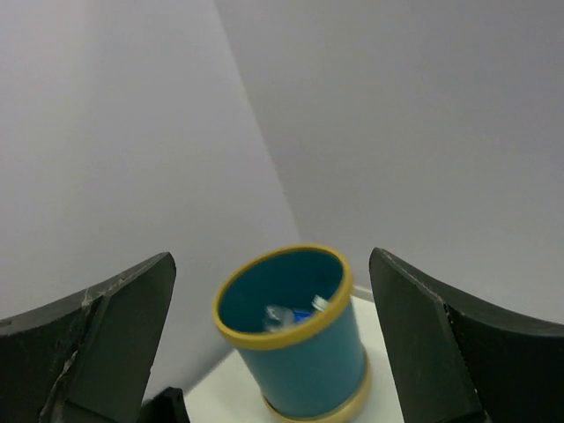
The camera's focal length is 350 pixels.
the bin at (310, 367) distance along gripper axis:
7 centimetres.
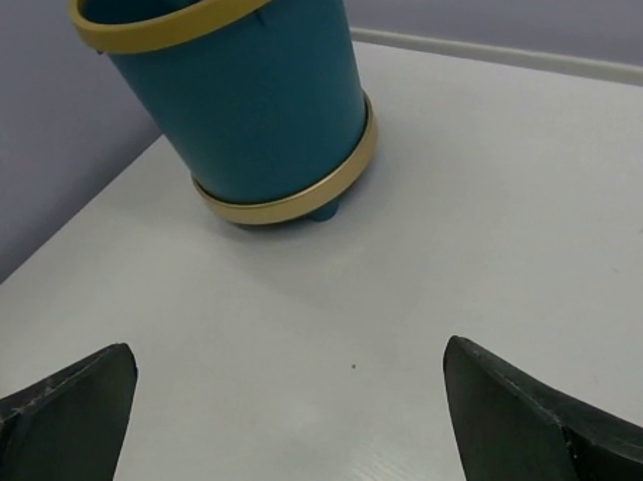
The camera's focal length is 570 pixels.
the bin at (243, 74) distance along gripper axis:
34 centimetres.
